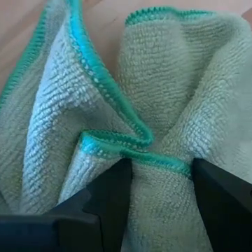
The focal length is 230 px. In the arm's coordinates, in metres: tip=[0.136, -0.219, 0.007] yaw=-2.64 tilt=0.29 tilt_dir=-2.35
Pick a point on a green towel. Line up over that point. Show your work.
Green towel: at (157, 183)
Going straight down, the gripper lands at: (162, 167)
Offset right in the image ~ -0.005 m
Offset up in the image ~ -0.003 m
Image right, in the arm's axes = (cos(yaw), sin(yaw)) = (cos(-2.64), sin(-2.64)) = (-0.877, -0.481)
Image up, in the arm's axes = (-sin(yaw), cos(yaw)) = (0.481, -0.877)
Move = offset right * image right + offset up * image up = -0.005 * (-0.877, -0.481) + (-0.003) * (0.481, -0.877) = (0.003, 0.005) m
New position = tip + move = (0.136, -0.219) + (0.003, 0.005) = (0.139, -0.214) m
Distance to move = sqrt(0.003**2 + 0.005**2) = 0.006 m
Lined up already (within 0.02 m)? 0.006 < 0.02, so yes
